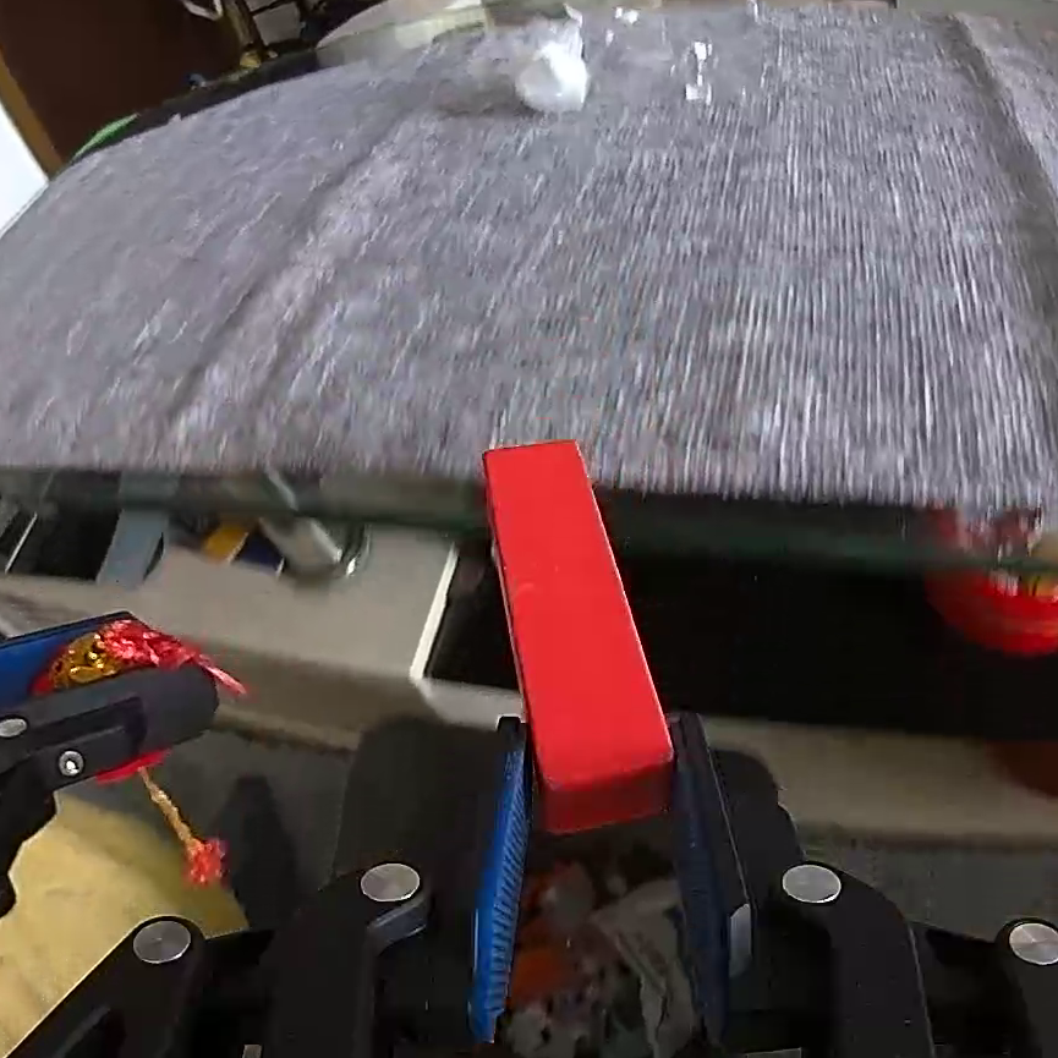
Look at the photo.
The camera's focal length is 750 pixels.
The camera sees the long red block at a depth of 114 millimeters.
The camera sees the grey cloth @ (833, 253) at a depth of 221 millimeters.
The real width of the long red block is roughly 20 millimeters.
